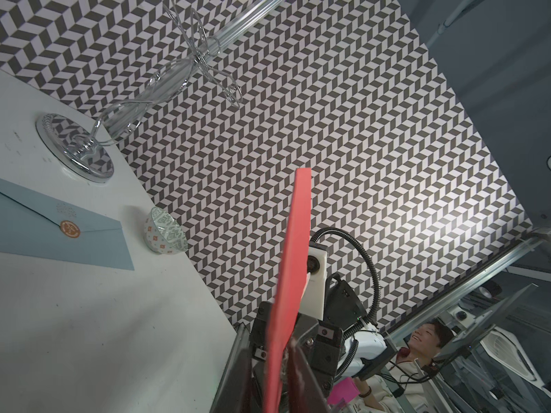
Prompt: From the jaws, how far left or right is the round brown wax seal?
Response: About 30.1 cm left, I think.

Prompt: How far are you from the envelope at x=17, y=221? Measure from the fingertips.
Response: roughly 38.2 cm

Prompt: From the fingertips, how far forward (along the gripper axis) is the round brown wax seal?
Response: Roughly 26.1 cm ahead of the tips.

